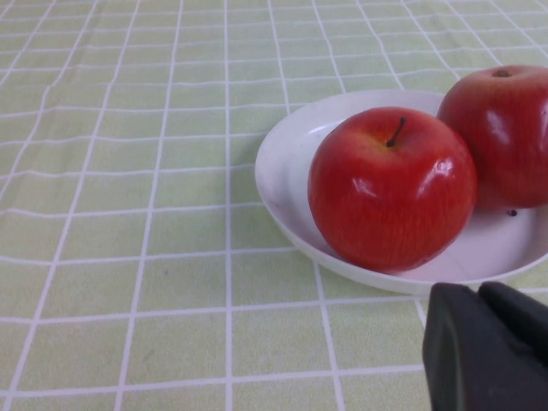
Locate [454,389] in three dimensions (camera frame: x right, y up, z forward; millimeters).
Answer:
(34, -32, 95)

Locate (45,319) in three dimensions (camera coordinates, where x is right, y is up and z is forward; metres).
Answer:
(-0.115, -0.055, 0.267)

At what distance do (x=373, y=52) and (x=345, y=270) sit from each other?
29.3cm

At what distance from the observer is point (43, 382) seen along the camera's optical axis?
9.47 inches

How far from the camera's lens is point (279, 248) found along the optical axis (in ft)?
0.982

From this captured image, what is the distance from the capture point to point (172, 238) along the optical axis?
309 millimetres

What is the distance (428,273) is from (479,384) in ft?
0.717

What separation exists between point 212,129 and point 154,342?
190 mm

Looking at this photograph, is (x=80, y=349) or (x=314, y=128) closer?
(x=80, y=349)

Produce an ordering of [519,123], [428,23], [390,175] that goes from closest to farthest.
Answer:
[390,175]
[519,123]
[428,23]

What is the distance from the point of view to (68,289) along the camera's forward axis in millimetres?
281

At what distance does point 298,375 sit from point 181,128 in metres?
0.227

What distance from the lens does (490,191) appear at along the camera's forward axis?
0.932 feet

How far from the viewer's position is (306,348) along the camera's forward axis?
0.250m

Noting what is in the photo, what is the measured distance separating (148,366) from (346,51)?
35.5 cm

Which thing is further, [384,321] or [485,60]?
[485,60]

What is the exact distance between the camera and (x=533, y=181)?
0.886 feet

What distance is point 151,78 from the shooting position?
1.506 feet

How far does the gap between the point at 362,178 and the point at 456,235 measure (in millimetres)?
58

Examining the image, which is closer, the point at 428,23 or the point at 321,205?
the point at 321,205

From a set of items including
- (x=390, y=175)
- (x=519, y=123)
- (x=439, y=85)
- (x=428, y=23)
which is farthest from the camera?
(x=428, y=23)

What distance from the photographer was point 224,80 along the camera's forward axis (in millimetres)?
453

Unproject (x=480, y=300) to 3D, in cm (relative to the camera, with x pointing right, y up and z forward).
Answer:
(4.0, -1.7, 9.9)
